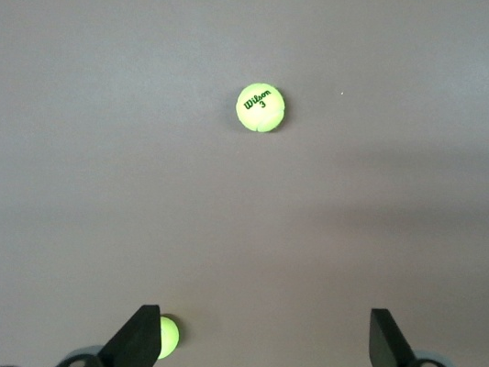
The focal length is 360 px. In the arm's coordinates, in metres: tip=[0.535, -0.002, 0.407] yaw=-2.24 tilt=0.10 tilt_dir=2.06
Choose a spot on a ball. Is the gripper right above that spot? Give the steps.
Ball: at (260, 103)
Going straight down, the gripper lands at: (291, 187)
Gap right in the image ≈ -0.039 m
Gap up in the image ≈ 0.127 m
Image right, in the arm's axes = (cos(yaw), sin(yaw)) = (cos(-2.24), sin(-2.24)) = (-0.620, -0.784)
Image up, in the arm's axes = (-sin(yaw), cos(yaw)) = (0.784, -0.620)
Move = gap right · image right + gap up · image up = -0.039 · (-0.620, -0.784) + 0.127 · (0.784, -0.620) = (0.124, -0.048) m
New position = tip + move = (0.535, -0.002) + (0.124, -0.048) = (0.659, -0.050) m
Length of the move = √(0.124² + (-0.048)²) = 0.133 m
Lined up (within 0.02 m)? 0.133 ≥ 0.02, so no
